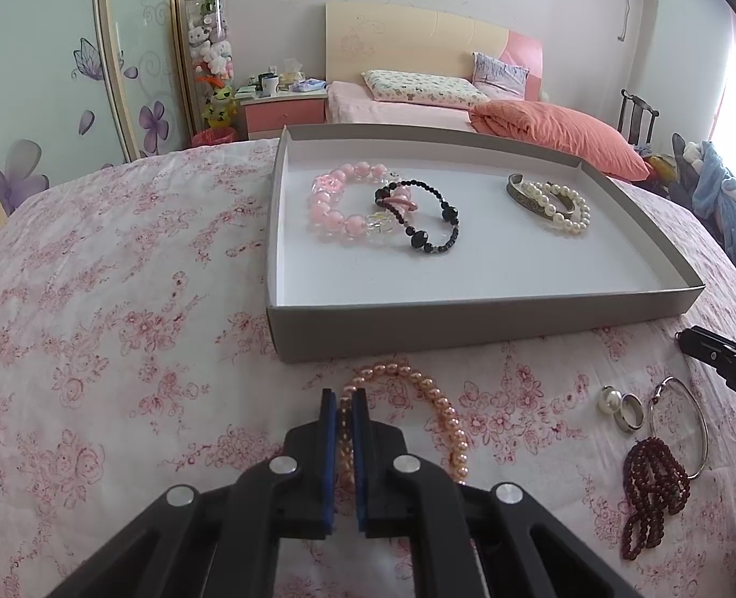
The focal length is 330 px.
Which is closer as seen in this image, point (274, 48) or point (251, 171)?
point (251, 171)

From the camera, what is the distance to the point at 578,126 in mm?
964

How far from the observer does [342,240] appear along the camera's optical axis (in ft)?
0.635

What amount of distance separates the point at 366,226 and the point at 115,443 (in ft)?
0.572

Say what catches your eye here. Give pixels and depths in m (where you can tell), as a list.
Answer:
- pink bead bracelet (331, 205)
- peach pearl necklace (444, 406)
- gray tray (285, 335): 0.122 m
- black bead bracelet (431, 238)

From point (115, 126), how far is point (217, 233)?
133.9 cm

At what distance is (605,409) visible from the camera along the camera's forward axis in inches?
5.01

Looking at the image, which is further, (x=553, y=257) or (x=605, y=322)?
(x=553, y=257)

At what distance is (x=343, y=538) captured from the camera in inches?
3.58

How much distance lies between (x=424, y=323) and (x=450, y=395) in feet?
0.113

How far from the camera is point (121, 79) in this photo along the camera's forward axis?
839mm

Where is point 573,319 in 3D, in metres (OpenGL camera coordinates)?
(0.106, -0.009, -0.147)

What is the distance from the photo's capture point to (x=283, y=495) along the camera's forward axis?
0.064 meters

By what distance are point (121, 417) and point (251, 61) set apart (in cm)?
216.8

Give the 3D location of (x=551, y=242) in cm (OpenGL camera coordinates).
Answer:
(13.8, 4.4, -22.0)

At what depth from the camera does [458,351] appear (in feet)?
0.488

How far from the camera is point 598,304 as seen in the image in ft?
0.463
